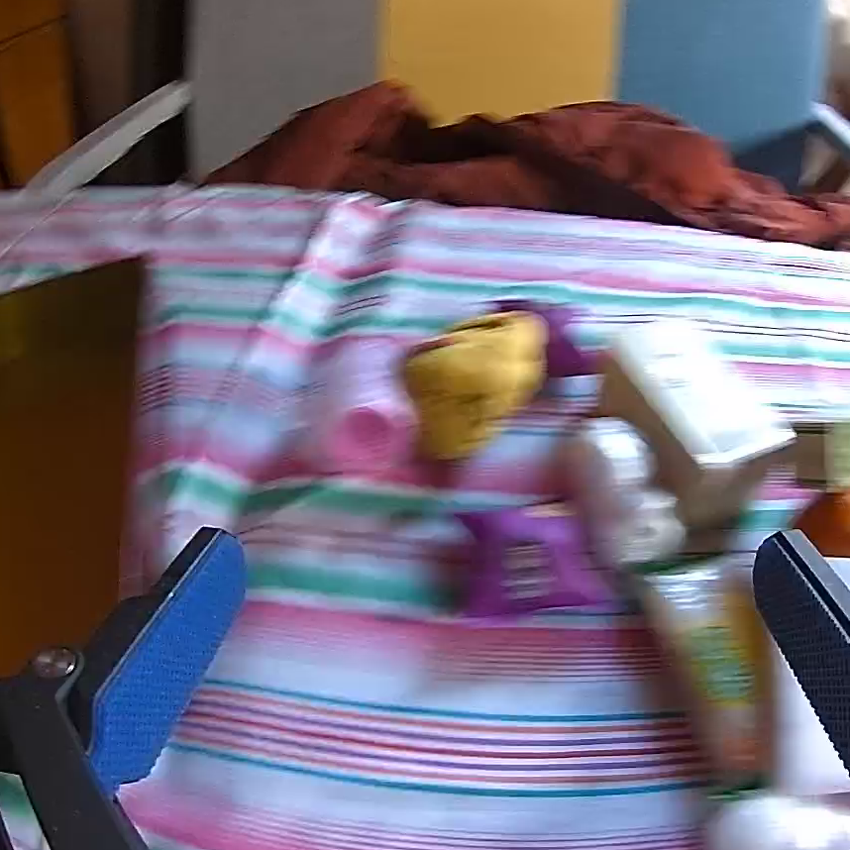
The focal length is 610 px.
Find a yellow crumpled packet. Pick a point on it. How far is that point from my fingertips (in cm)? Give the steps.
Where the fingertips would meet: pixel (502, 523), depth ~ 12.9 cm
Yellow crumpled packet: pixel (473, 394), depth ~ 26.6 cm
Ahead = object depth - fingertip depth = 26.6 - 12.9 = 13.7 cm
Right of the fingertips ~ -1.2 cm
Down from the fingertips ~ -1.9 cm
Total distance = sqrt(ahead**2 + right**2 + down**2) = sqrt(13.7**2 + (-1.2)**2 + (-1.9)**2) = 13.9 cm
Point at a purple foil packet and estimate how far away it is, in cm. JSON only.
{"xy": [522, 568], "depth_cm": 22.0}
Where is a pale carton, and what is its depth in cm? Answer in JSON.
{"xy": [686, 414], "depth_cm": 26.1}
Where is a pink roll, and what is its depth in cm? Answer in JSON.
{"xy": [369, 439], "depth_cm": 26.2}
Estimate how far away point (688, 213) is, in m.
0.559
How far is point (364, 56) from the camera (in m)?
0.911
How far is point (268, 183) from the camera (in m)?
0.596
